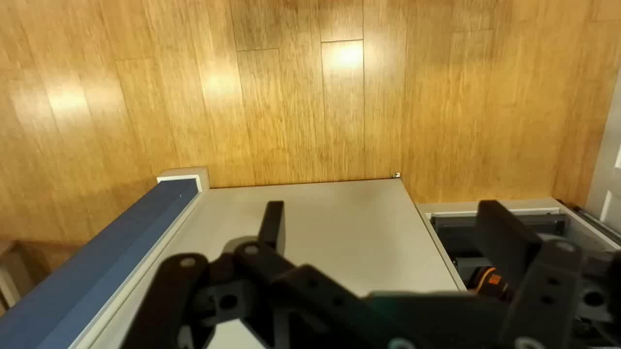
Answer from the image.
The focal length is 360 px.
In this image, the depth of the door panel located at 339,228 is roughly 1.007 meters.
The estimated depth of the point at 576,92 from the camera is 1.150 meters.
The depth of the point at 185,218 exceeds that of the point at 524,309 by 1.032 meters.
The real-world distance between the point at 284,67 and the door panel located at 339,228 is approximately 0.547 meters.
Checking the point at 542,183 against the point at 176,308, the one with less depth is the point at 176,308.
